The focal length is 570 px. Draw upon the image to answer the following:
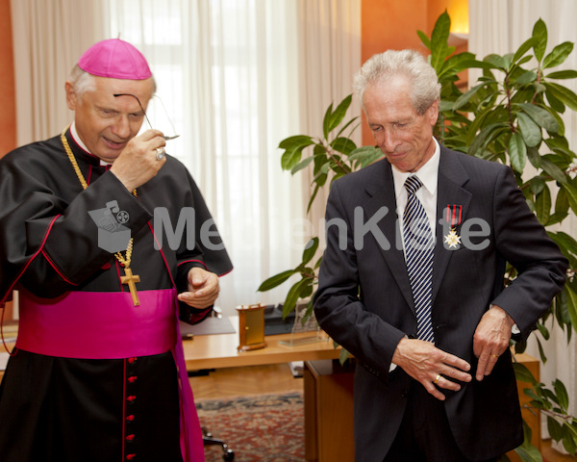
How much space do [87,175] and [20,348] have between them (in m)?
0.47

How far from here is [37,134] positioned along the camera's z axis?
495 centimetres

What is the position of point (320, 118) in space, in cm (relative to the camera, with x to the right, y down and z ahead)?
(30, -105, 535)

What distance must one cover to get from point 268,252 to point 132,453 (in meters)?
3.93

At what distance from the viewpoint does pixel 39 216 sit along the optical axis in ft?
4.31

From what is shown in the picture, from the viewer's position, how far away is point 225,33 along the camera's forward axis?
5273 millimetres

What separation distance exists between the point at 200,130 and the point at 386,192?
3.92 m

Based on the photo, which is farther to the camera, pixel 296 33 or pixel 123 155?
pixel 296 33

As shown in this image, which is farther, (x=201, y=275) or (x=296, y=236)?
(x=296, y=236)

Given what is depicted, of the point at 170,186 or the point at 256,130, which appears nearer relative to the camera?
the point at 170,186

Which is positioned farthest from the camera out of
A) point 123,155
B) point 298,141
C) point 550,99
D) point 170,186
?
point 298,141

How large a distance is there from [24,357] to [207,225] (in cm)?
61

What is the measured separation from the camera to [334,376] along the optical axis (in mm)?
2789

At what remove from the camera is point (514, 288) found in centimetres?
141

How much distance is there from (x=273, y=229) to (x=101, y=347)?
4070 mm

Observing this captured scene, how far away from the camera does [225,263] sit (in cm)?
176

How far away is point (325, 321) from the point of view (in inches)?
58.8

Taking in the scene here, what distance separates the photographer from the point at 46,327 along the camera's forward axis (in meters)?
1.41

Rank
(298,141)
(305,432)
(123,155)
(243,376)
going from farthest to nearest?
1. (243,376)
2. (305,432)
3. (298,141)
4. (123,155)

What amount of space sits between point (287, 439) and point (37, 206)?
2.65 m

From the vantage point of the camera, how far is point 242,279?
5.39 m

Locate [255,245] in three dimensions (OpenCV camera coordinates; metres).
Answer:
(-0.31, 0.14, 5.40)

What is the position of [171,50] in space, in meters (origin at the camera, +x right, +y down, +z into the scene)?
(-1.06, -1.63, 5.17)
